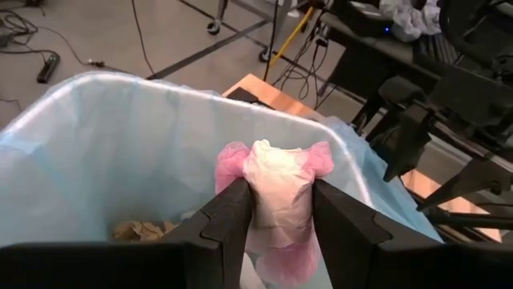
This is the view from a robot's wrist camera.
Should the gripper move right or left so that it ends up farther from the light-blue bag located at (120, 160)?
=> Right
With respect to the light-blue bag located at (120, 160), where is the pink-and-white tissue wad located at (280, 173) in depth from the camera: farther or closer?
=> Closer
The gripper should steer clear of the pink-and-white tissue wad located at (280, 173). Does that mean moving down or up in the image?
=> Down
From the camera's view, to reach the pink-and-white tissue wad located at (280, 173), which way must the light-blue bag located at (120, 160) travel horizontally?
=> Right
